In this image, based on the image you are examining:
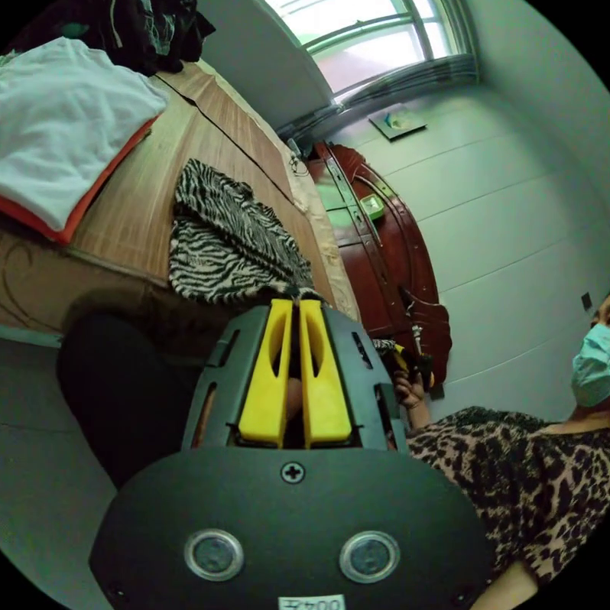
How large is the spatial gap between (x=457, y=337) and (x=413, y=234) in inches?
34.69

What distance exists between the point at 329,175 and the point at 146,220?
2044 mm

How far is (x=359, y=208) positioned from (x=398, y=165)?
0.760 meters

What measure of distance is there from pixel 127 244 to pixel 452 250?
1929 mm

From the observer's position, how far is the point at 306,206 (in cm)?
152.8

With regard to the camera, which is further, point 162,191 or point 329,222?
point 329,222

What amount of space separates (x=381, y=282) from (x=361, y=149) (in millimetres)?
1762

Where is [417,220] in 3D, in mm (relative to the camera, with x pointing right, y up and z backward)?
(985, 727, -1660)

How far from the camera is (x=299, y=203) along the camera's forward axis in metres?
1.420

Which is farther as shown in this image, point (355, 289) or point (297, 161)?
point (297, 161)

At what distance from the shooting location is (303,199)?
1.540 meters

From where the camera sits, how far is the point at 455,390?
1.307 metres

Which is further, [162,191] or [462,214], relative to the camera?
[462,214]

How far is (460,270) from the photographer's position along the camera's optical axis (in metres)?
1.424

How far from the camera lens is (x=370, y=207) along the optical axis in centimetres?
176.3

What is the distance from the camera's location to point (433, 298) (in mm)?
1454

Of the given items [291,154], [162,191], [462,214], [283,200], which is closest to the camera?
[162,191]

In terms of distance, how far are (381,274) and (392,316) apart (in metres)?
0.322

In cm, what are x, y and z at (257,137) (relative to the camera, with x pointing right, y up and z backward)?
(-30.0, 112.9, -117.5)

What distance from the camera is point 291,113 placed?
6.797 feet

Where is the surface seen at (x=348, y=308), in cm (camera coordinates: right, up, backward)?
(28.3, -2.1, -138.0)

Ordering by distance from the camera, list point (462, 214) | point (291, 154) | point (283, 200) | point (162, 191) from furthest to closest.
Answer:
point (291, 154)
point (462, 214)
point (283, 200)
point (162, 191)

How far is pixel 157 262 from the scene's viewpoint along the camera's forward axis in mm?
321
